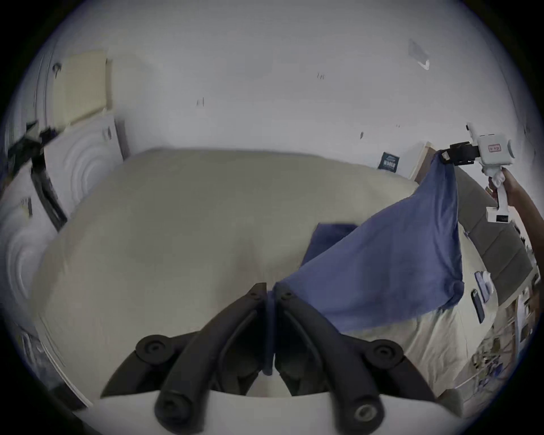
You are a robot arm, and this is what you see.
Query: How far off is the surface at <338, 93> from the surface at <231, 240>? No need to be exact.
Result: It comes to 0.93 m.
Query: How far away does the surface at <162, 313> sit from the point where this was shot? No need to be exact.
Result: It's roughly 0.22 m from the lens.
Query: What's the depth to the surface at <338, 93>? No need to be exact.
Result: The surface at <338, 93> sits about 0.67 m away.
